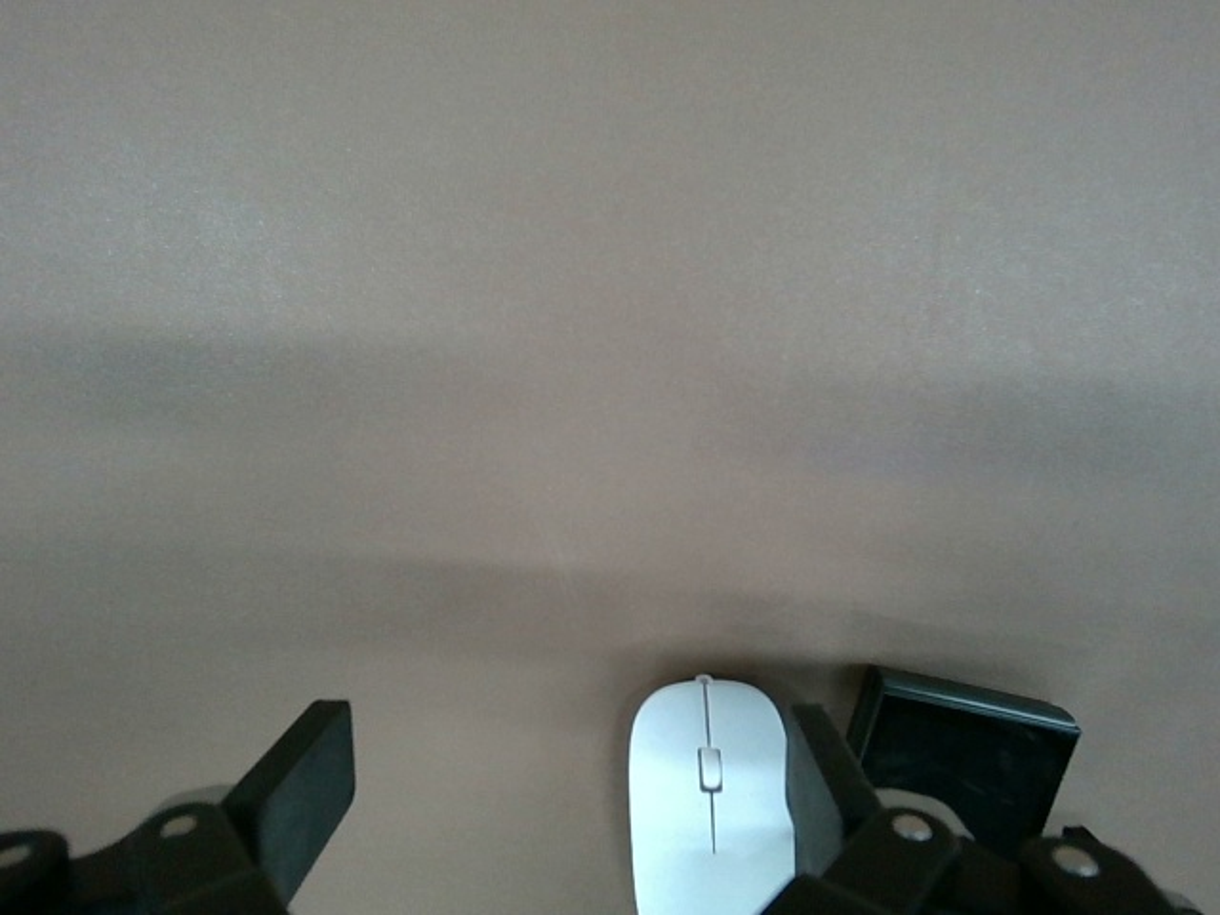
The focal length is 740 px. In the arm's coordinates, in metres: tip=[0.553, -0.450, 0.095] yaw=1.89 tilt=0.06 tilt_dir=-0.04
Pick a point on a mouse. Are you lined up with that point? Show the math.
Mouse: at (713, 849)
Spot straight below the gripper: (593, 598)
Offset right in the image ≈ 0.040 m
Offset up in the image ≈ -0.082 m
Image right, in the arm's axes = (cos(yaw), sin(yaw)) = (cos(1.89), sin(1.89)) = (-0.314, 0.949)
Image up, in the arm's axes = (-sin(yaw), cos(yaw)) = (-0.949, -0.314)
Move = offset right * image right + offset up * image up = 0.040 * (-0.314, 0.949) + (-0.082) * (-0.949, -0.314) = (0.065, 0.064) m
Goal = tip + move = (0.553, -0.450) + (0.065, 0.064) = (0.618, -0.386) m
Distance to move = sqrt(0.065^2 + 0.064^2) = 0.091 m
Lined up (within 0.02 m)? 0.091 >= 0.02, so no
